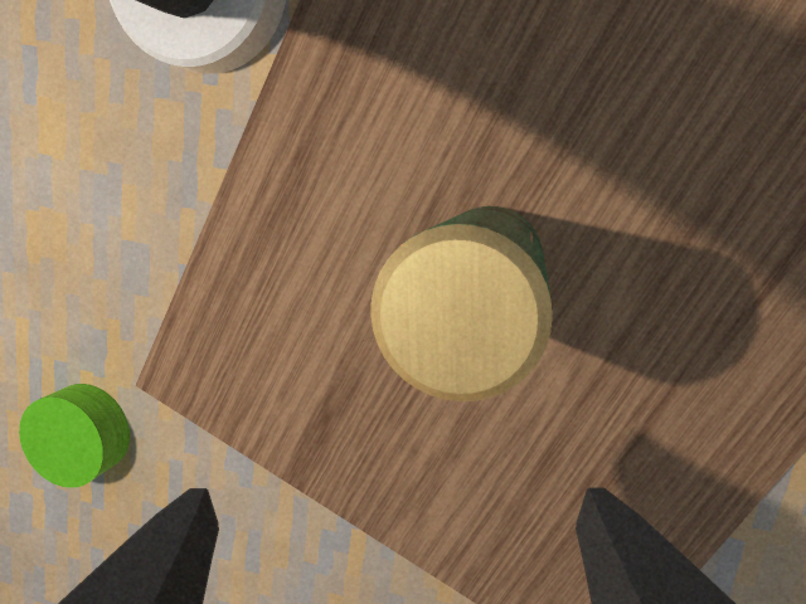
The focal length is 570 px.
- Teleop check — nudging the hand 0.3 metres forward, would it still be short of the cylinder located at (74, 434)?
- no
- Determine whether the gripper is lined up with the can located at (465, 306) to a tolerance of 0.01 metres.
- no
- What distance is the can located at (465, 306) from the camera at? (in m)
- 0.161 metres
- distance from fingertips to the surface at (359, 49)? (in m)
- 0.230 metres
